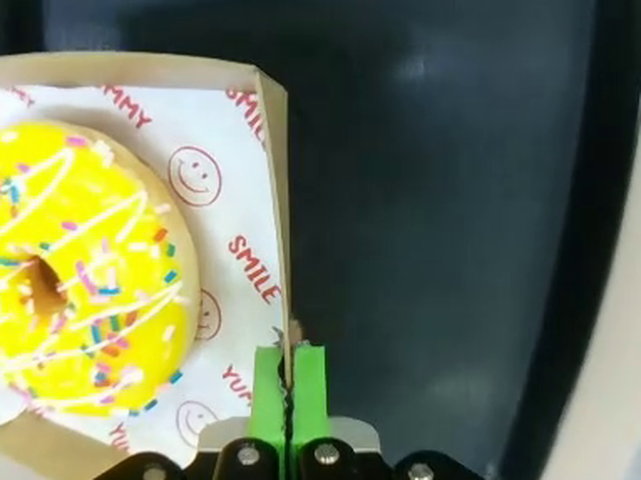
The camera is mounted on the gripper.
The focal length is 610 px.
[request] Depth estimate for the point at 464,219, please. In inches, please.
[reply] Looks like 11.1 inches.
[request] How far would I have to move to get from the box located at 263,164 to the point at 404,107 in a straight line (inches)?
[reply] Estimated: 5.1 inches.
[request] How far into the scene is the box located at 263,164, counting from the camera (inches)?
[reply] It's roughly 5.9 inches from the lens.
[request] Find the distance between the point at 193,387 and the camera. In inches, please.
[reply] The point at 193,387 sits about 6.9 inches away.
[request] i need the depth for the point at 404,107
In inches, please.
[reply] Estimated at 10.3 inches.
